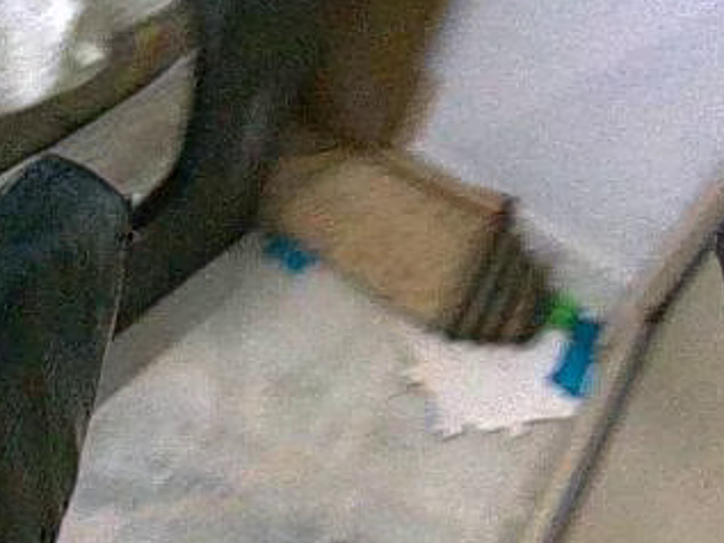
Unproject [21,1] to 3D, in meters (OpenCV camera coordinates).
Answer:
(-0.215, -0.170, 0.569)

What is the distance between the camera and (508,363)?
123.6 centimetres

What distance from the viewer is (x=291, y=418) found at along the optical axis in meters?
1.056

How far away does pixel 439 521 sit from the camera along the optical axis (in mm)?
1039

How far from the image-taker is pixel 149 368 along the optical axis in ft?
3.389

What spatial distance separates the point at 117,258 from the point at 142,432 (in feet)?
3.008

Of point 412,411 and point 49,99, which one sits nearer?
point 49,99

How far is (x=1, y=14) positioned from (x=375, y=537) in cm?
66.1

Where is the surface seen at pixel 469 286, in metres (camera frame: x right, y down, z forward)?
(0.147, 0.020, 1.287)

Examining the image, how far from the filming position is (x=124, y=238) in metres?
0.100

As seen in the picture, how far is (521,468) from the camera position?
1.127 m

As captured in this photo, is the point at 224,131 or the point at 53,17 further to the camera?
the point at 224,131

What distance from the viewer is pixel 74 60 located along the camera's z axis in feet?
1.978

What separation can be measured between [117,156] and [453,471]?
1.741 feet

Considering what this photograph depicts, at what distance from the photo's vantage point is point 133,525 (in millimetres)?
915

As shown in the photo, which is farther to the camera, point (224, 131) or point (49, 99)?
point (224, 131)

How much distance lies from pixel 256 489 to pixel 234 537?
5.8 centimetres
